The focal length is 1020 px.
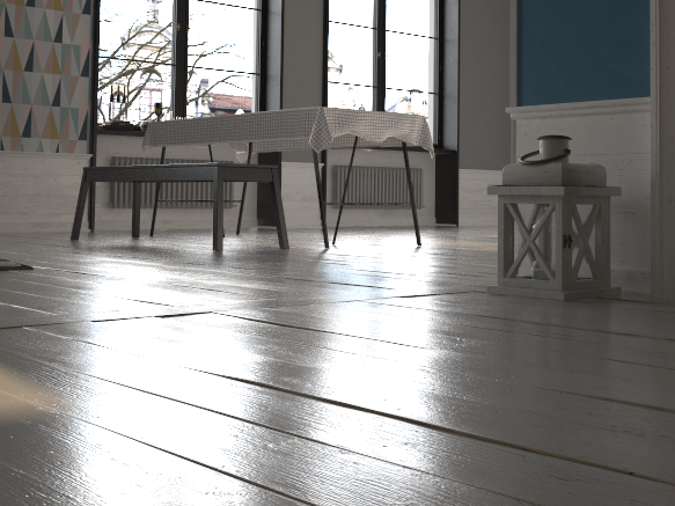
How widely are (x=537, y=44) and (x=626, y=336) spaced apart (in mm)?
1462

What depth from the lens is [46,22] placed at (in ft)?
25.3

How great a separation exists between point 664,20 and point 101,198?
6192 mm

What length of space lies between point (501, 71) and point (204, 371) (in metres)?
9.79

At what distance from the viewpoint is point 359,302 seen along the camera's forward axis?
281 cm

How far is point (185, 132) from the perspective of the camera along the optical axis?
6671 mm

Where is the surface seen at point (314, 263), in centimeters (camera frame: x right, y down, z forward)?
(-10, 4, 444)

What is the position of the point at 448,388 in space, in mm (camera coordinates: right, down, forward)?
(168, 202, 1567)

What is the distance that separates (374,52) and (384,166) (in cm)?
115

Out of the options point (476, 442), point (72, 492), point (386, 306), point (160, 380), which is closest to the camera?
point (72, 492)

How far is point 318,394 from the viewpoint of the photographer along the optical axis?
4.91 feet

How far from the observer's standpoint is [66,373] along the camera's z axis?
168 centimetres

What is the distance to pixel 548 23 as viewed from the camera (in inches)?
130

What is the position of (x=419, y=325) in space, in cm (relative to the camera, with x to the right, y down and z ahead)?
(19, 16, 232)

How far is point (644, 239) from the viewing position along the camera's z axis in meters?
3.06

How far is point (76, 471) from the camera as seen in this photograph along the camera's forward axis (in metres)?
1.10

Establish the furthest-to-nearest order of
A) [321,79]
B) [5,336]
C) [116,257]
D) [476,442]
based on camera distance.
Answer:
[321,79]
[116,257]
[5,336]
[476,442]

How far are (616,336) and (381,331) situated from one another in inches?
19.5

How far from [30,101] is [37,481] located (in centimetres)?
704

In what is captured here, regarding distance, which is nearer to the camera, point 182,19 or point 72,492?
point 72,492

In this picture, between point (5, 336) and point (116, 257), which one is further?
point (116, 257)

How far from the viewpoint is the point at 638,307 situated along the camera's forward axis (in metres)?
2.73

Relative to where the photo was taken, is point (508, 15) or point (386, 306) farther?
point (508, 15)
